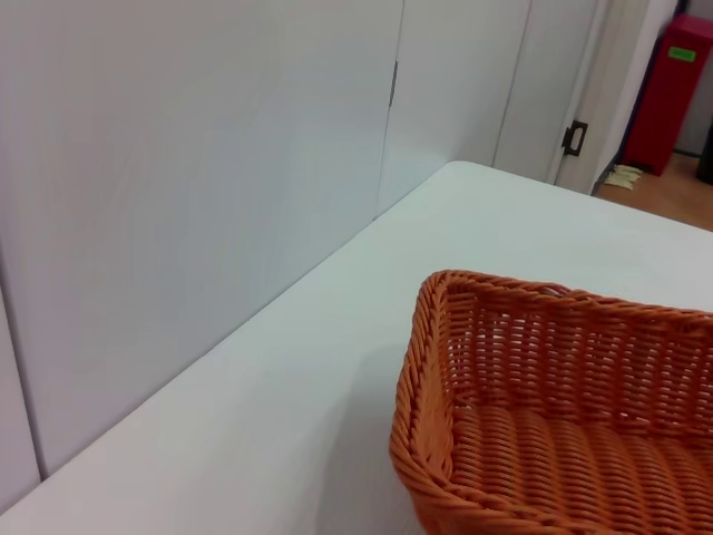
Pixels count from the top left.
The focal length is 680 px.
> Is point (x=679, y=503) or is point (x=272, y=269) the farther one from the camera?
point (x=272, y=269)
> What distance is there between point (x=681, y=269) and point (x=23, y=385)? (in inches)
24.3 in
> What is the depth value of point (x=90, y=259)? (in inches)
14.5 in
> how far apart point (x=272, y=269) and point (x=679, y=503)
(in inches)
13.0 in
